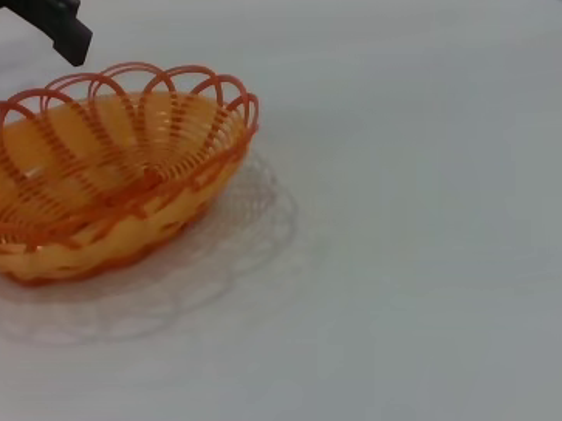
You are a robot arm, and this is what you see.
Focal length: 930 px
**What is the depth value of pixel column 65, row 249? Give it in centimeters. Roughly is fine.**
38 centimeters

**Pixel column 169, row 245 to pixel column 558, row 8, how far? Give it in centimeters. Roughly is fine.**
44 centimeters

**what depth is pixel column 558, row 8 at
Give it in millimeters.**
746 millimeters

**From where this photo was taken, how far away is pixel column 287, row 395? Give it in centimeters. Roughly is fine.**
35 centimeters

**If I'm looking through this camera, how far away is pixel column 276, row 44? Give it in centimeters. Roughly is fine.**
68 centimeters

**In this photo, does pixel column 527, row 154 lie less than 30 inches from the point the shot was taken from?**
Yes

